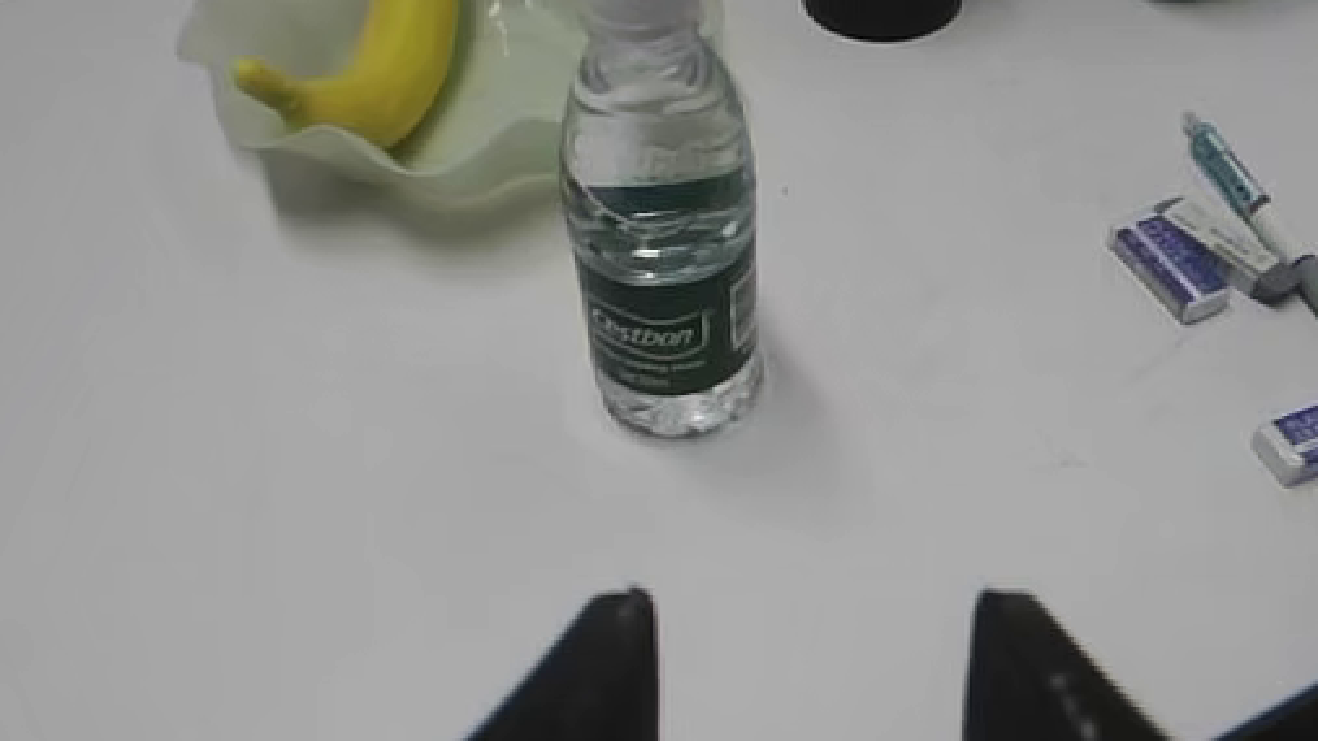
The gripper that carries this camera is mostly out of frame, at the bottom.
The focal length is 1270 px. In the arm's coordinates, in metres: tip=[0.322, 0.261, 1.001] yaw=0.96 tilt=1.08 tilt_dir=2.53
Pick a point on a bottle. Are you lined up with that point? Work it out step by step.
Bottle: pixel (656, 193)
Spot straight below the gripper: below the picture
Error right in the picture: about -0.040 m
Error up in the picture: about 0.212 m
Picture right, in the arm's axes = (cos(yaw), sin(yaw)) = (cos(0.96), sin(0.96)) = (0.574, 0.819)
Picture up, in the arm's axes = (-sin(yaw), cos(yaw)) = (-0.819, 0.574)
Move = error right * picture right + error up * picture up = -0.040 * (0.574, 0.819) + 0.212 * (-0.819, 0.574) = (-0.197, 0.089) m
Goal = tip + move = (0.322, 0.261) + (-0.197, 0.089) = (0.125, 0.350) m
Length of the move = sqrt((-0.197)^2 + 0.089^2) = 0.216 m
Lined up (within 0.02 m)? 0.216 >= 0.02, so no
